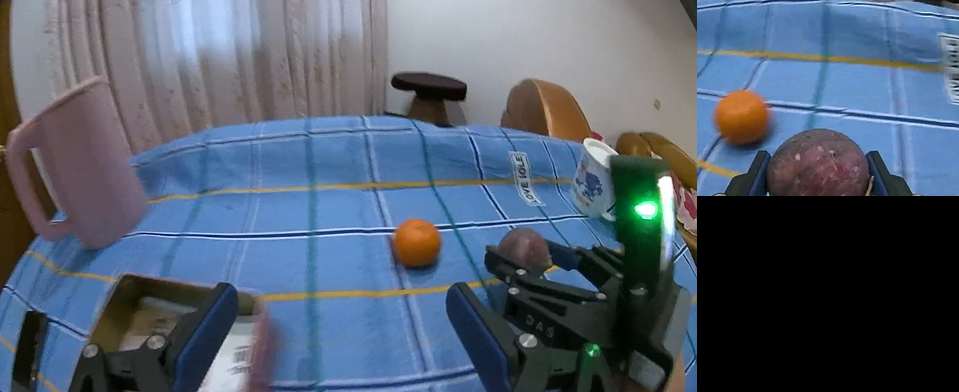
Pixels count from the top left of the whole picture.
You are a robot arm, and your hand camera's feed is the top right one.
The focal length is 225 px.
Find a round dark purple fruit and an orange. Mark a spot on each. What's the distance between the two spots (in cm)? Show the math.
Round dark purple fruit: at (818, 177), depth ≈ 8.6 cm
Orange: at (741, 116), depth ≈ 16.3 cm
Gap in the image plane ≈ 6.0 cm
Depth gap = 16.3 - 8.6 = 7.7 cm
Total distance = √(gap in the image plane² + depth gap²) = √(6.0² + 7.7²) = 9.8 cm
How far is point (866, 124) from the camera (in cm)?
18.6
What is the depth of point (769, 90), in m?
0.224
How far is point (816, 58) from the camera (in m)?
0.258
